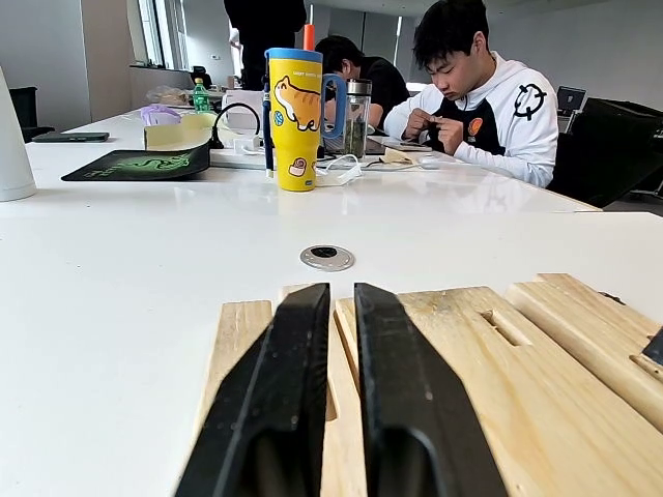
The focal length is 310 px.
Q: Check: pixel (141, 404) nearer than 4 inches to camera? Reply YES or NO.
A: NO
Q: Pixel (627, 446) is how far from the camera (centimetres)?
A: 14.3
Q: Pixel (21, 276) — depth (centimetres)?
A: 26.6
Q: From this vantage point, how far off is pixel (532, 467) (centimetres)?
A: 13.3
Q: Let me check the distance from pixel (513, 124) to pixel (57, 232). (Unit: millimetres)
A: 1060
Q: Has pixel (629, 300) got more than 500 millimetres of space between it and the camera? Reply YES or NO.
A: NO
